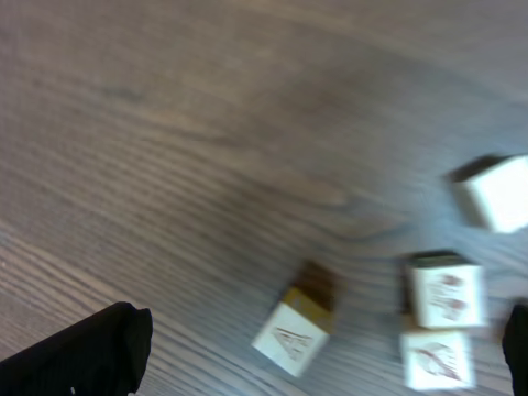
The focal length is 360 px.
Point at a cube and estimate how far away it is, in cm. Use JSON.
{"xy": [292, 339], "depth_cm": 19.0}
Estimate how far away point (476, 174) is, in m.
0.205
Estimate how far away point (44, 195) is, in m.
0.242
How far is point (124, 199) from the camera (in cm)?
23.4
